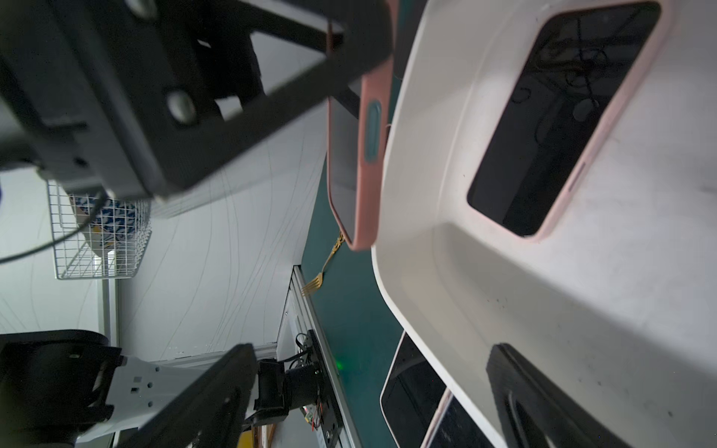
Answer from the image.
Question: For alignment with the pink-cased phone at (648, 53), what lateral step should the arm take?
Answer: Roughly 16.2 cm to the right.

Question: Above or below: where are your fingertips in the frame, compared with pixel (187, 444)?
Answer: In the frame, the fingertips are above pixel (187, 444).

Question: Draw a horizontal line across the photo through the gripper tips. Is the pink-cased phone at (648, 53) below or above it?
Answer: In the photo, the pink-cased phone at (648, 53) is above the gripper tips.

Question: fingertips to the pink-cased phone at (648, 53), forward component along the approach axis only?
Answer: That'd be 10.8 cm.

